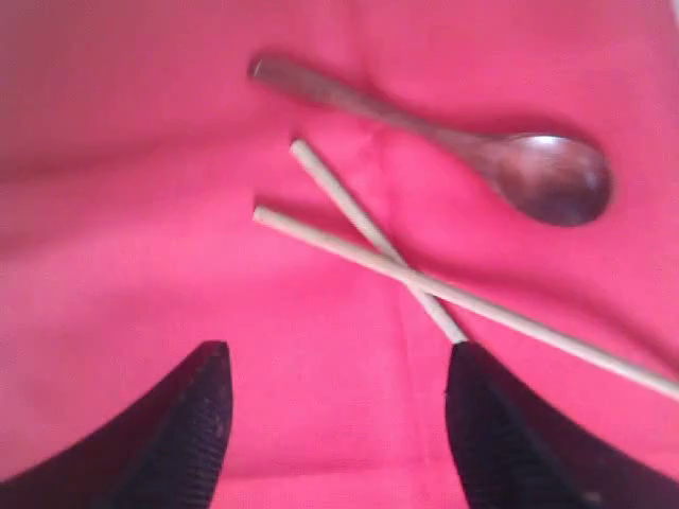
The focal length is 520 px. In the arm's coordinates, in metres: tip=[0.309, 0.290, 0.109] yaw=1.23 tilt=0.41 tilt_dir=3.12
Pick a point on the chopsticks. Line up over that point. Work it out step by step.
Chopsticks: at (407, 277)
Where the gripper would land: (371, 316)
Error right in the image ≈ 0.017 m
Error up in the image ≈ 0.019 m
Image right, in the arm's axes = (cos(yaw), sin(yaw)) = (cos(1.23), sin(1.23)) = (0.334, 0.942)
Image up, in the arm's axes = (-sin(yaw), cos(yaw)) = (-0.942, 0.334)
Move = error right * image right + error up * image up = 0.017 * (0.334, 0.942) + 0.019 * (-0.942, 0.334) = (-0.012, 0.022) m
New position = tip + move = (0.309, 0.290) + (-0.012, 0.022) = (0.297, 0.312) m
Distance to move = sqrt((-0.012)^2 + 0.022^2) = 0.025 m
Lined up before moving (within 0.02 m)? 0.025 >= 0.02, so no
